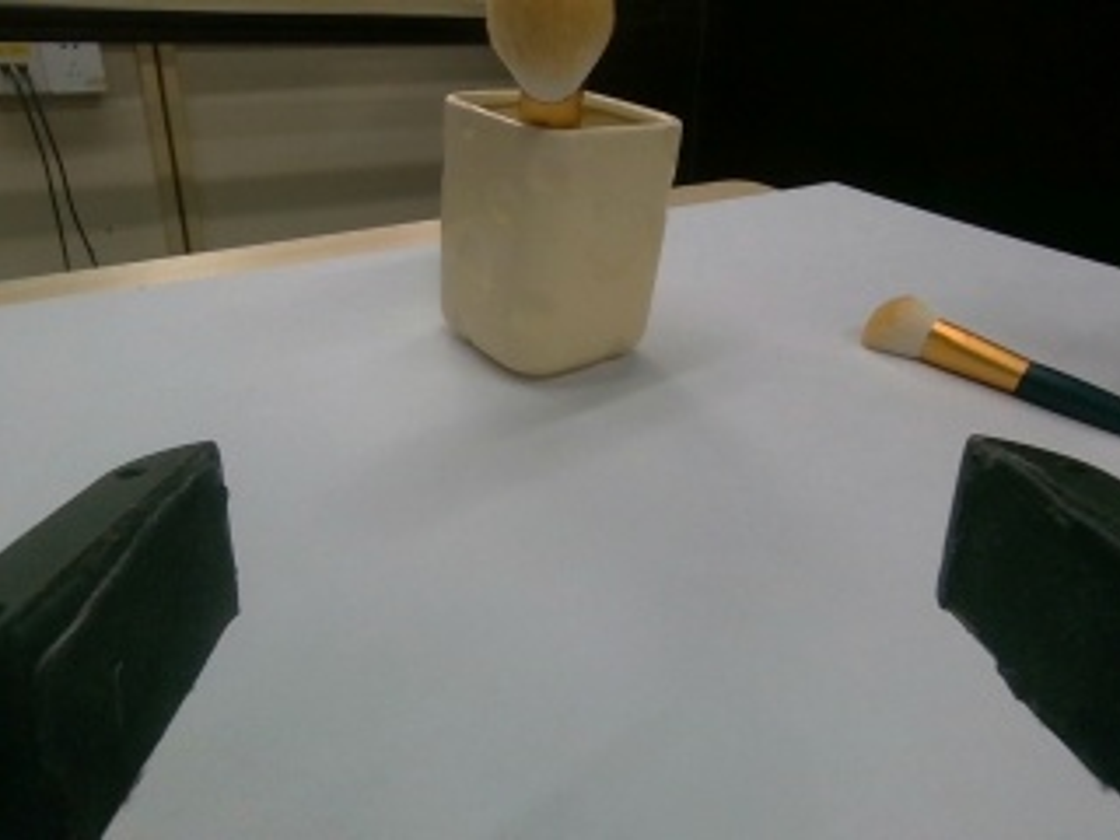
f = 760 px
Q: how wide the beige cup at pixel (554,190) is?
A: I'd put it at 9.5 centimeters.
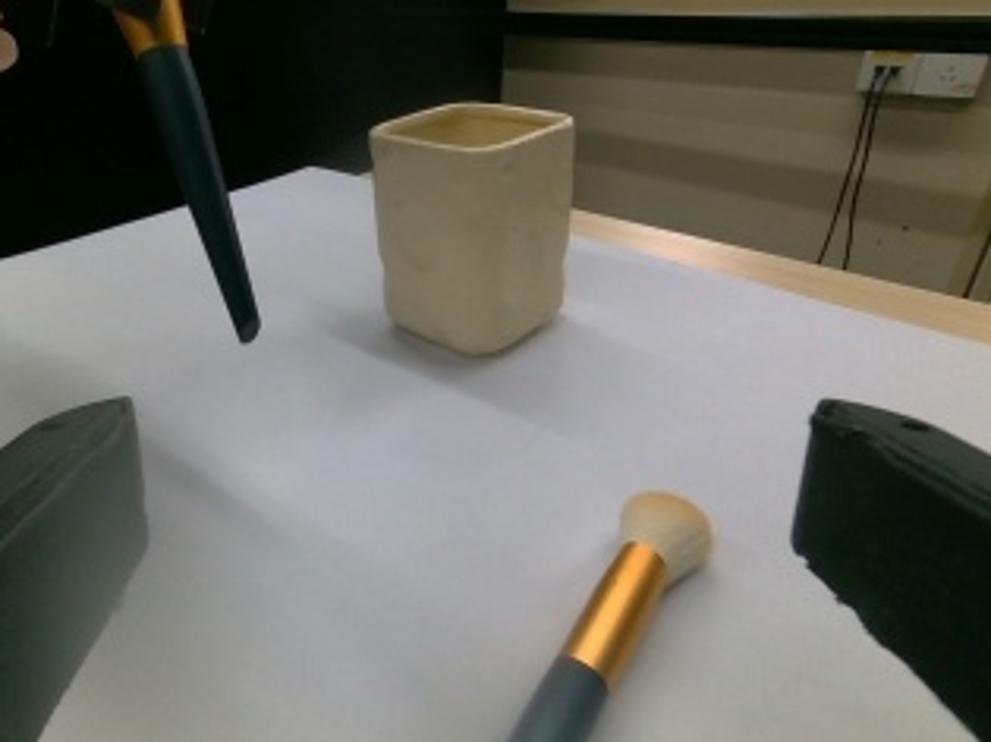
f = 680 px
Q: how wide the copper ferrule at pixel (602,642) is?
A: I'd put it at 1.7 centimeters.
